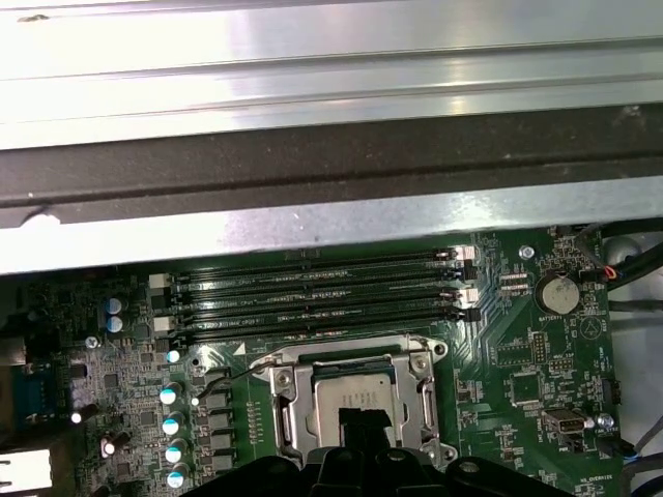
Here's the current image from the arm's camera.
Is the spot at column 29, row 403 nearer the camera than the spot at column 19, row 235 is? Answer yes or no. no
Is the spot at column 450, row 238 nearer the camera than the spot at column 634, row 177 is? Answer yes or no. no
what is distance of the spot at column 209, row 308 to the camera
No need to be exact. 0.21 meters
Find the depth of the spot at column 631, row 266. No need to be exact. 0.23 meters
